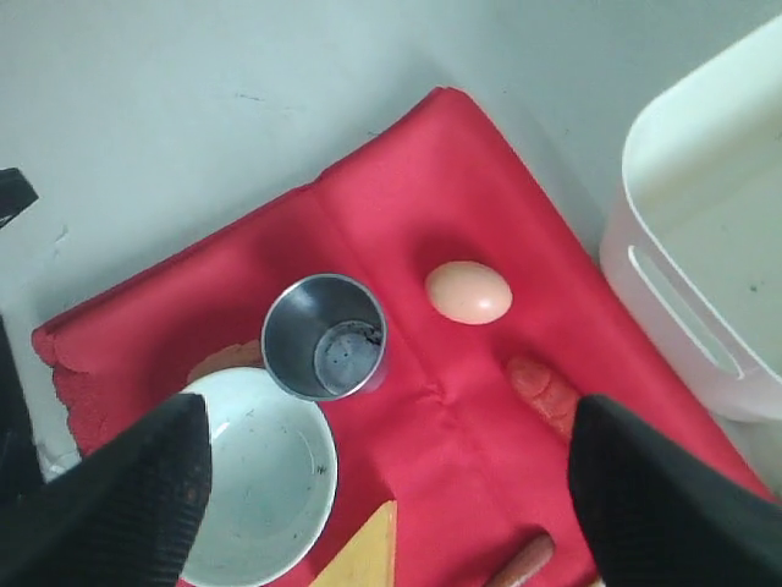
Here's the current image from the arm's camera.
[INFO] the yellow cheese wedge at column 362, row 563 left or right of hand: left
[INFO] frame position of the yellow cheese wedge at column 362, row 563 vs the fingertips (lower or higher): lower
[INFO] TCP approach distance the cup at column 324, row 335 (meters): 0.297
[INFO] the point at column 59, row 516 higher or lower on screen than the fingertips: lower
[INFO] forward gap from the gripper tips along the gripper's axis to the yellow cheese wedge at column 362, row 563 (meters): 0.177
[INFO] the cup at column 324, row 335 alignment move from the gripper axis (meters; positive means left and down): [+0.046, +0.127]
